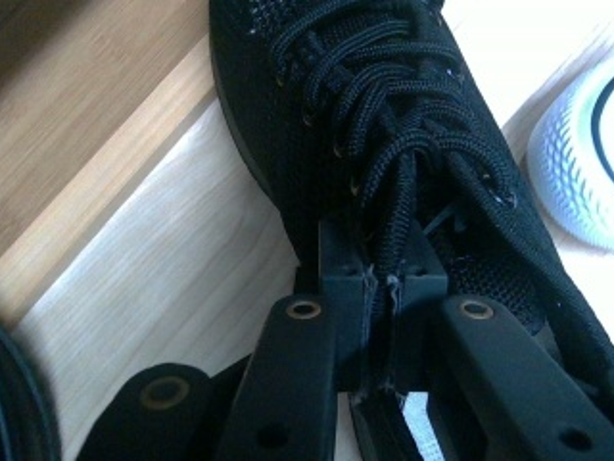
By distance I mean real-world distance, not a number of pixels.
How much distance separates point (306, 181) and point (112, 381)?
0.415ft

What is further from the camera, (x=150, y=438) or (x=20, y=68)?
(x=20, y=68)

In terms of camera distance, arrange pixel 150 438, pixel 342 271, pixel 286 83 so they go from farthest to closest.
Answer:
pixel 286 83 > pixel 342 271 > pixel 150 438

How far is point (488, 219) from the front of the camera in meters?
0.092

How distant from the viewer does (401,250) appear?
0.086 m

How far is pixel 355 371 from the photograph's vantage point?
8.3cm

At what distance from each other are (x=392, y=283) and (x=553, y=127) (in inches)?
5.02

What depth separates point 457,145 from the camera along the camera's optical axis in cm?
9.6

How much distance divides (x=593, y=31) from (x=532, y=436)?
9.23 inches

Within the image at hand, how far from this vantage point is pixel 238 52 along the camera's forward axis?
0.511 feet

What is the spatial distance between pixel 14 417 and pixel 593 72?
0.862ft

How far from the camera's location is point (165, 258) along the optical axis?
0.190 meters

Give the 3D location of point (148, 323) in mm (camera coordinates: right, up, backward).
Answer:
(-69, -41, -186)

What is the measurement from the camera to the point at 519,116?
19.7 centimetres

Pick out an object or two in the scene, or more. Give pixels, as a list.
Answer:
- black mesh shoe (380, 116)

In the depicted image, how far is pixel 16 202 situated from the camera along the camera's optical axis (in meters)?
0.191

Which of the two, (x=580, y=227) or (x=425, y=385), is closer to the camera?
(x=425, y=385)

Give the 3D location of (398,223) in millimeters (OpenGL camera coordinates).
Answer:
(19, 1, -87)
